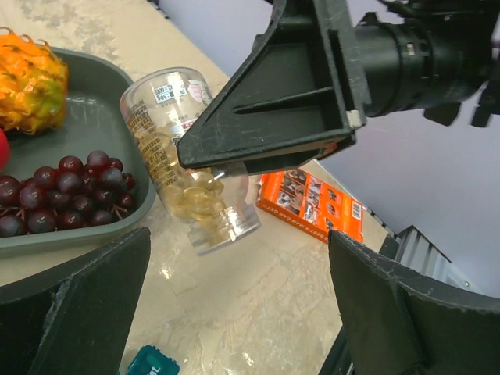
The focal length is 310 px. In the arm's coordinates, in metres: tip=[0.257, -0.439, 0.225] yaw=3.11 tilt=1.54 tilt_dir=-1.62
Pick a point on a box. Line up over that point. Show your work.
Box: at (292, 194)
Where the gripper would land: (236, 242)
Offset right in the picture ≈ 0.154 m
Offset up in the picture ≈ 0.213 m
Picture right, in the arm's axes = (cos(yaw), sin(yaw)) = (cos(3.11), sin(3.11)) = (-1.000, 0.032)
Picture up, in the arm's axes = (-sin(yaw), cos(yaw)) = (-0.032, -1.000)
Move = offset right * picture right + offset up * picture up = 0.154 * (-1.000, 0.032) + 0.213 * (-0.032, -1.000) = (-0.161, -0.208) m
New position = tip + move = (0.257, -0.439) + (-0.161, -0.208) = (0.096, -0.647) m
Distance to move = sqrt((-0.161)^2 + (-0.208)^2) = 0.263 m
Already lined up (within 0.02 m)? 0.263 >= 0.02, so no
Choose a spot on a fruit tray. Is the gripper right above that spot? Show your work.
Fruit tray: at (94, 124)
Where the gripper would land: (236, 242)
Offset right in the picture ≈ -0.134 m
Offset up in the picture ≈ 0.246 m
Picture right, in the arm's axes = (cos(yaw), sin(yaw)) = (cos(3.11), sin(3.11)) = (-1.000, 0.032)
Picture up, in the arm's axes = (-sin(yaw), cos(yaw)) = (-0.032, -1.000)
Move = offset right * picture right + offset up * picture up = -0.134 * (-1.000, 0.032) + 0.246 * (-0.032, -1.000) = (0.126, -0.250) m
New position = tip + move = (0.257, -0.439) + (0.126, -0.250) = (0.383, -0.689) m
Distance to move = sqrt(0.126^2 + (-0.250)^2) = 0.280 m
Lined up (within 0.02 m)? 0.280 >= 0.02, so no
